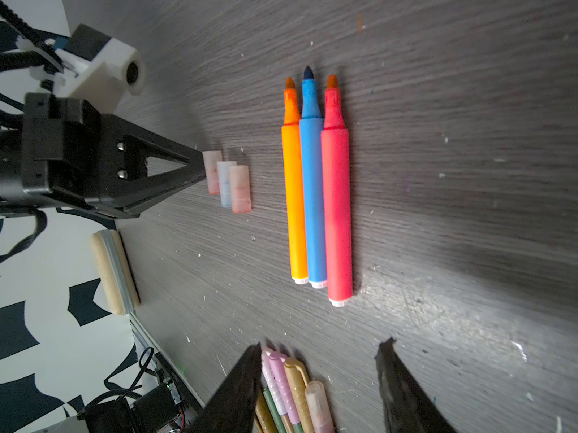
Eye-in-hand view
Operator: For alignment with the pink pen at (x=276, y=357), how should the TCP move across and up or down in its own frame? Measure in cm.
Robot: Left 3.8 centimetres, down 10.9 centimetres
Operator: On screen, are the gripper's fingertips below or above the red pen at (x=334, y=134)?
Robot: Below
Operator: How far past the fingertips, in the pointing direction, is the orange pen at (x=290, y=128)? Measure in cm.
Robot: About 9.0 centimetres
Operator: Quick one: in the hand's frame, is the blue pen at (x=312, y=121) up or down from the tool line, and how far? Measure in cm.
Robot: Up 7.2 centimetres
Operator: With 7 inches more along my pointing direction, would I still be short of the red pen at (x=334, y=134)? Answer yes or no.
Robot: No
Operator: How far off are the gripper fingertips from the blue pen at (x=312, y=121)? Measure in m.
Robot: About 0.109 metres
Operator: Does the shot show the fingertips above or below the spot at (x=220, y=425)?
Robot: Above
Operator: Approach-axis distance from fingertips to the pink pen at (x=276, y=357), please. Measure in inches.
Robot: About 3.0 inches
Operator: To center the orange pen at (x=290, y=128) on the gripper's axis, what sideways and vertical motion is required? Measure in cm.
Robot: Left 1.7 centimetres, up 6.7 centimetres
